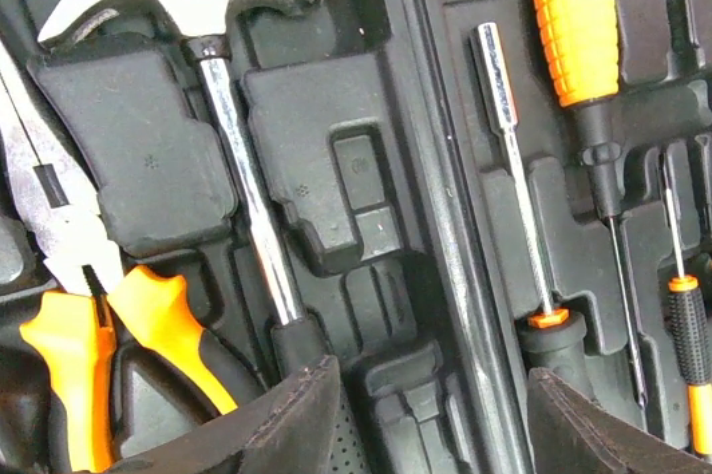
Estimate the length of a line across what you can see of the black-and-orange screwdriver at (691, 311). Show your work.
Actual size ≈ 1.4 cm
Edges: (671, 315), (704, 310)
Size in the image = √((704 − 671)² + (315 − 310)²) = 33 px
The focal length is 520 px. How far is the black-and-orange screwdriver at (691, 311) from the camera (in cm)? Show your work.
Distance = focal length × actual size / size in the image = 520 × 1.4 / 33 = 22.1 cm
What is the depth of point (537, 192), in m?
0.182
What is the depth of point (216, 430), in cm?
9.2
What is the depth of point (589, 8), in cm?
17.4
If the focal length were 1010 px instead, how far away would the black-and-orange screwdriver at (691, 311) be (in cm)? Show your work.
Distance = focal length × actual size / size in the image = 1010 × 1.4 / 33 = 42.8 cm
